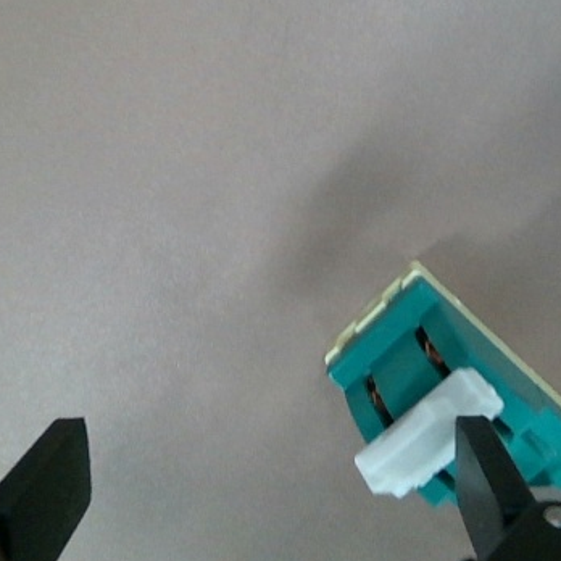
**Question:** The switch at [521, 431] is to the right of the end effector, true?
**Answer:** yes

